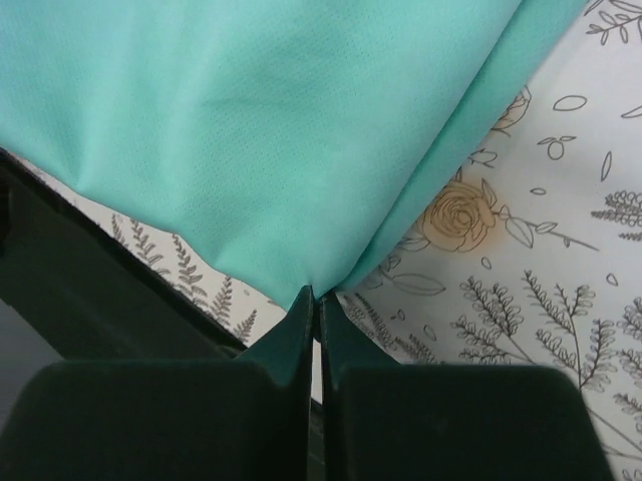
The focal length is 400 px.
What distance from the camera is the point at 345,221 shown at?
13.2 centimetres

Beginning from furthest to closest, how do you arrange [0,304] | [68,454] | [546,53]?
[0,304]
[546,53]
[68,454]

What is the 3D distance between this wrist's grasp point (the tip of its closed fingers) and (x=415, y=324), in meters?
0.043

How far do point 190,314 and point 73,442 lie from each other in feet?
0.674

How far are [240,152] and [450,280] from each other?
0.090 m

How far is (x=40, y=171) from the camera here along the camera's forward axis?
26.2 cm

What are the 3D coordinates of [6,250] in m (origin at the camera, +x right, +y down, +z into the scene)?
(-0.254, 0.004, 0.314)

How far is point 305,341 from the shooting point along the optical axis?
0.094 metres

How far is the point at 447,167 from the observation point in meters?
0.133

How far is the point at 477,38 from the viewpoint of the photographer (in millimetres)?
112

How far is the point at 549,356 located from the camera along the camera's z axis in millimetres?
138

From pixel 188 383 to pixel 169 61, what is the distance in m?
0.139

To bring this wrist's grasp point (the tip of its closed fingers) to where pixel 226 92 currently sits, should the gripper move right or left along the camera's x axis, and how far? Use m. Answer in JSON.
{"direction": "left", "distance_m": 0.030}

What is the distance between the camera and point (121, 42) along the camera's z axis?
0.147m

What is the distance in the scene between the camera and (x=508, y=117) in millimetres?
126

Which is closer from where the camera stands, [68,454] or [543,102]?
[68,454]

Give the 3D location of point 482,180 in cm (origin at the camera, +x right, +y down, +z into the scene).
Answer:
(5.5, -2.2, 13.5)

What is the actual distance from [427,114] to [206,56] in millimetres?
74

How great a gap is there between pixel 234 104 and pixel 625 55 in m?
0.117

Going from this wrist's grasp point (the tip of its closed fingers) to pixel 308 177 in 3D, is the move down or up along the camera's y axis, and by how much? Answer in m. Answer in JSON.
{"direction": "up", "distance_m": 0.043}

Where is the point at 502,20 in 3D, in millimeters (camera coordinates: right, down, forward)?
(51, -64, 111)

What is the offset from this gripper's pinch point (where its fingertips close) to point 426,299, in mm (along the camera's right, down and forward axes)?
(43, 2, 6)

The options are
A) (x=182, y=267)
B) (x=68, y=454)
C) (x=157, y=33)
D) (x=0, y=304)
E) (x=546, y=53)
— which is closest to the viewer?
(x=68, y=454)

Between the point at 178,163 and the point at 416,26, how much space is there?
0.092 meters

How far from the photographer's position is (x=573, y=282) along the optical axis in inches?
5.07

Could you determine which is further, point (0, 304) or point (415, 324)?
point (0, 304)

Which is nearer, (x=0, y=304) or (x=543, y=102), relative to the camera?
(x=543, y=102)
